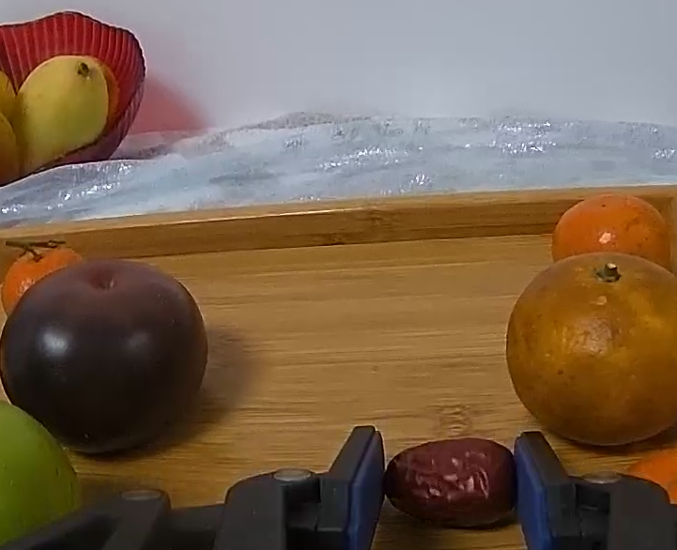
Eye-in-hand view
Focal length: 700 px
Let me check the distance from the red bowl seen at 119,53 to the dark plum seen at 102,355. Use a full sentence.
The actual distance between the red bowl seen at 119,53 and the dark plum seen at 102,355 is close to 43.0 centimetres.

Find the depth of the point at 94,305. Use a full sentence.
As far as I can tell, the point at 94,305 is 18.8 centimetres from the camera.

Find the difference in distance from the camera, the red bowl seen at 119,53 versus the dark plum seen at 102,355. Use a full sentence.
The depth offset of the red bowl seen at 119,53 relative to the dark plum seen at 102,355 is 35.9 centimetres.

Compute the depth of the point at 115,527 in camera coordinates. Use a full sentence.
The point at 115,527 lies at roughly 8.3 centimetres from the camera.

